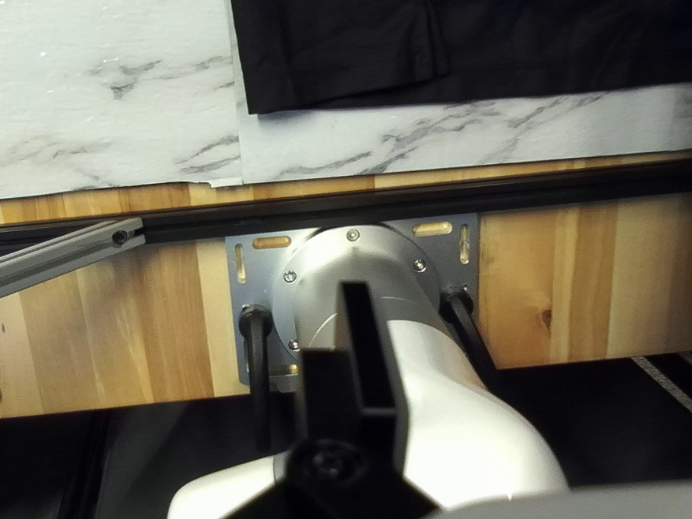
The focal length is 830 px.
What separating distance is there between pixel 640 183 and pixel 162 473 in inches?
28.35

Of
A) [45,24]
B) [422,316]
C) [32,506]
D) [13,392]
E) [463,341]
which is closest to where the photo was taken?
[422,316]

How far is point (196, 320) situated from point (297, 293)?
0.269ft

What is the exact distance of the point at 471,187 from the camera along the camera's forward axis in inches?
24.16

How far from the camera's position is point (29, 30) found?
0.536 m

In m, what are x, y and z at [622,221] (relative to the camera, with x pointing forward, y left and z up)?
(0.648, -0.204, 0.028)

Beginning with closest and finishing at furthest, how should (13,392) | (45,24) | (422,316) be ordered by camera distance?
(422,316), (45,24), (13,392)

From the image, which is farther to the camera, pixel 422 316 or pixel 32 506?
pixel 32 506

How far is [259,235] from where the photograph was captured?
604mm

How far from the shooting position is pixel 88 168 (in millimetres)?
572

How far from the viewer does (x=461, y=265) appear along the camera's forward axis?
63.8 cm

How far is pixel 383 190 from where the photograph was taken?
60.9 cm

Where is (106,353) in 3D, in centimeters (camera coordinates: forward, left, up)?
(62.7, 18.6, -7.3)

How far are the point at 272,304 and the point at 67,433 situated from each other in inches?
23.82

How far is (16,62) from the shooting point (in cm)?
54.2

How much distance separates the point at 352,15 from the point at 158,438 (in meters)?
0.745

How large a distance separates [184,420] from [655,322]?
0.675 meters

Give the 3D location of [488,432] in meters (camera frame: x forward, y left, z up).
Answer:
(0.354, -0.059, -0.073)

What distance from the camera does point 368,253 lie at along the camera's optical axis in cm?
56.8

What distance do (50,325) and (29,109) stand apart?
16.4 centimetres

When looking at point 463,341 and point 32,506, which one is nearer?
point 463,341

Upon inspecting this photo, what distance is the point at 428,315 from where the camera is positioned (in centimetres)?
46.6

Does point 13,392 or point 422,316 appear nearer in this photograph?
point 422,316
